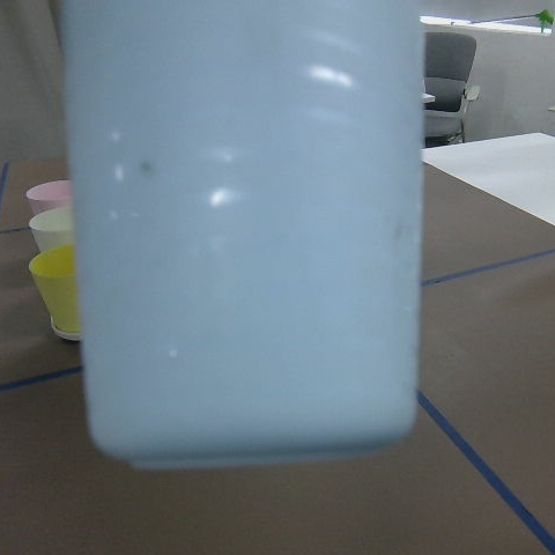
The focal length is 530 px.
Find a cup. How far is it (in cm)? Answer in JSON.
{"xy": [51, 266], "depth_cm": 58.2}
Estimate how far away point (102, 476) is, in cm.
42.1
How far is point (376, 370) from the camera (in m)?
0.104
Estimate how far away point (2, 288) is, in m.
0.683
